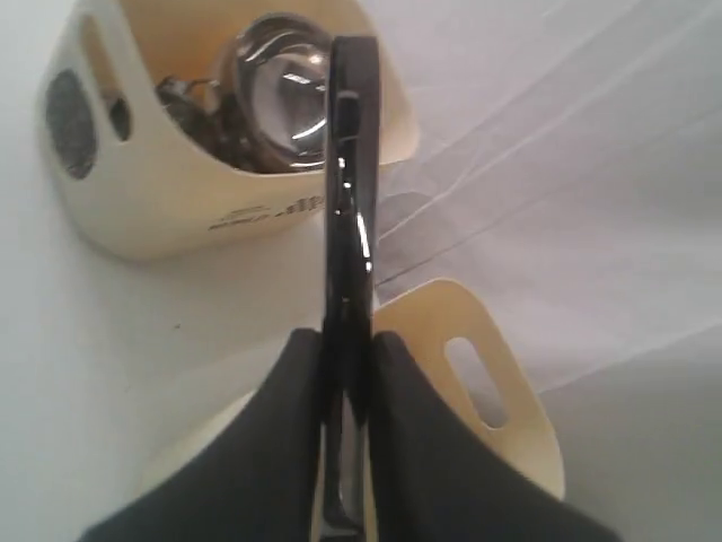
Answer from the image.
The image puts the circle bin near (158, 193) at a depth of 33 centimeters.
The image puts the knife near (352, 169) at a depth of 11 centimeters.
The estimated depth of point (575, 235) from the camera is 50 centimeters.
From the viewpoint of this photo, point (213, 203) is 35 centimeters away.
